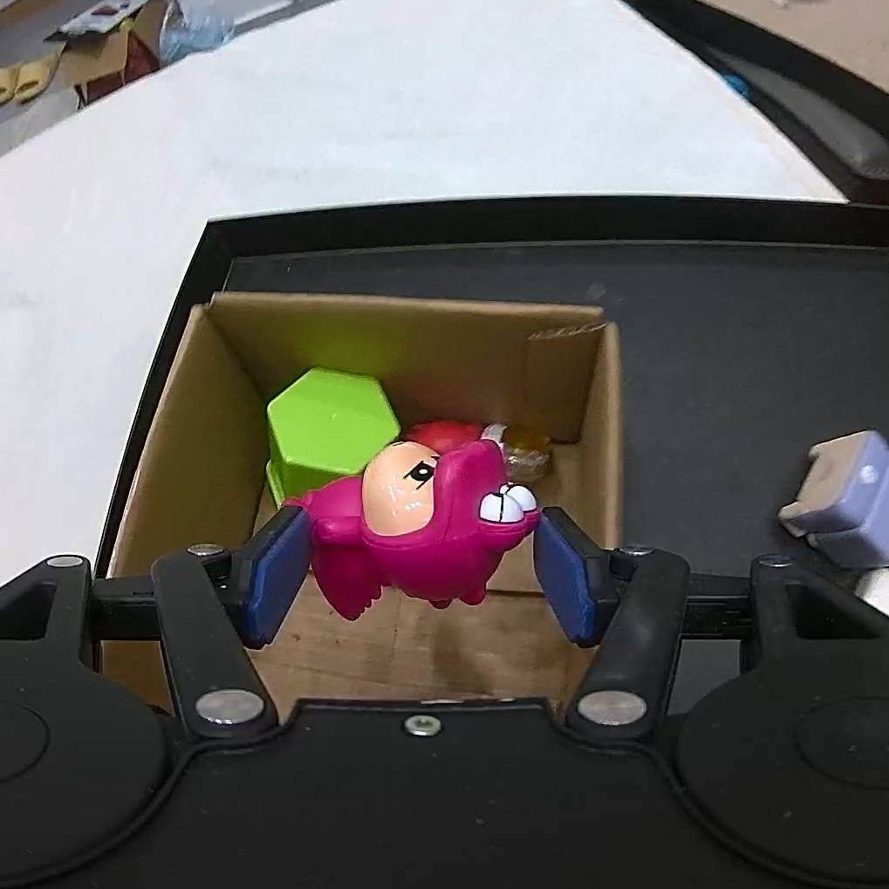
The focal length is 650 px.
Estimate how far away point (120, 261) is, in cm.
40.4
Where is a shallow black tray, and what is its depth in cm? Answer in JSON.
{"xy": [755, 242], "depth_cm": 31.6}
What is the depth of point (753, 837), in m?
0.036
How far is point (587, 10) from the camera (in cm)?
46.9
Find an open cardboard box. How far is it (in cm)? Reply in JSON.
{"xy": [606, 416], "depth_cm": 18.7}
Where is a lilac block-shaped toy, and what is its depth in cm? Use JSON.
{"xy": [859, 499], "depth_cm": 20.5}
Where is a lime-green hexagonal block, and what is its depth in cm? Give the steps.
Pixel: (331, 438)
Endpoints: (269, 447), (387, 400)
Size in the image = sqrt((387 - 269)^2 + (447 - 400)^2) = 127 px
True size: about 4.8 cm
Depth = focal length * true size / size in the image = 650 * 4.8 / 127 = 24.6 cm
